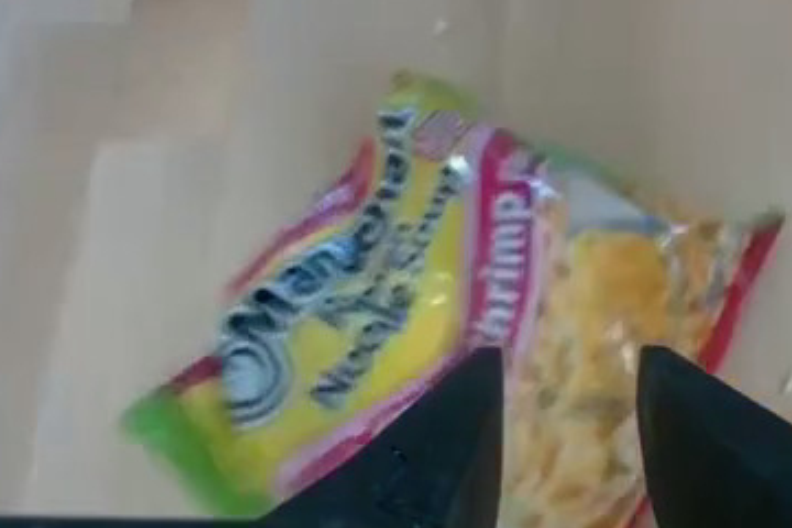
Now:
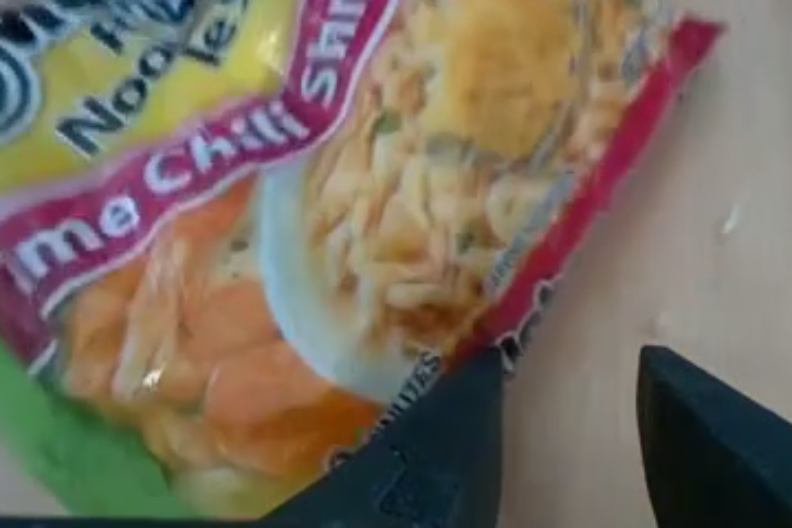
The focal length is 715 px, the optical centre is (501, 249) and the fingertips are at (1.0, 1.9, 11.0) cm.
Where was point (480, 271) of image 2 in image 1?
[620, 493]
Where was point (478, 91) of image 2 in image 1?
[601, 348]
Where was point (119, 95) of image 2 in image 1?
[345, 364]
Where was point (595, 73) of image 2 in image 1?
[686, 310]
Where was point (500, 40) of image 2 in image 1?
[613, 296]
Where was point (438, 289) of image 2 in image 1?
[590, 506]
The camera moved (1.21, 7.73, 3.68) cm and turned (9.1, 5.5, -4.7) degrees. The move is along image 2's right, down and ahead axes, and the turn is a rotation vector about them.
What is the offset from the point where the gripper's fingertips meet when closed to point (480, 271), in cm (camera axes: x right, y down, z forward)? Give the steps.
In image 1: (620, 493)
Lens distortion: small
Corrected for the turn = (620, 493) rotated by (-9.1, -5.5, 4.7) degrees = (530, 632)
Parallax in y = 632 - 271 = 361 px
Pixels from centre = 632 - 249 = 383 px
Depth = (focal length * move down - pixels from centre * move ahead) / parallax = (715 * 7.73 - 383 * 3.68) / 361 = (5526.95 - 1409.44) / 361 = 4117.51 / 361 = 11.4 cm
Right of the camera = (x - centre x) * depth / focal length = (480 - 501) * 11.4 / 715 = -0.3 cm
Down from the camera = (y - centre y) * depth / focal length = (271 - 249) * 11.4 / 715 = 0.4 cm
From the fingertips = (right, down, depth) - fingertips = (-0.3, 0.4, 11.4) - (1.0, 1.9, 11.0) = (-1.3, -1.5, 0.4) cm
If I closed now, would that point be between the fingertips? maybe
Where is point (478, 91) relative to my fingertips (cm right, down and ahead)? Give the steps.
In image 1: (601, 348)
Lens distortion: small
Corrected for the turn = (601, 348) rotated by (-9.1, -5.5, 4.7) degrees = (521, 471)
Parallax in y = 471 - 91 = 380 px
Pixels from centre = 471 - 249 = 222 px
Depth = (focal length * move down - pixels from centre * move ahead) / parallax = (715 * 7.73 - 222 * 3.68) / 380 = (5526.95 - 816.96) / 380 = 4709.99 / 380 = 12.4 cm
Right of the camera = (x - centre x) * depth / focal length = (478 - 501) * 12.4 / 715 = -0.4 cm
Down from the camera = (y - centre y) * depth / focal length = (91 - 249) * 12.4 / 715 = -2.7 cm
From the fingertips = (right, down, depth) - fingertips = (-0.4, -2.7, 12.4) - (1.0, 1.9, 11.0) = (-1.4, -4.6, 1.4) cm
If I closed now, would that point be between the fingertips? no
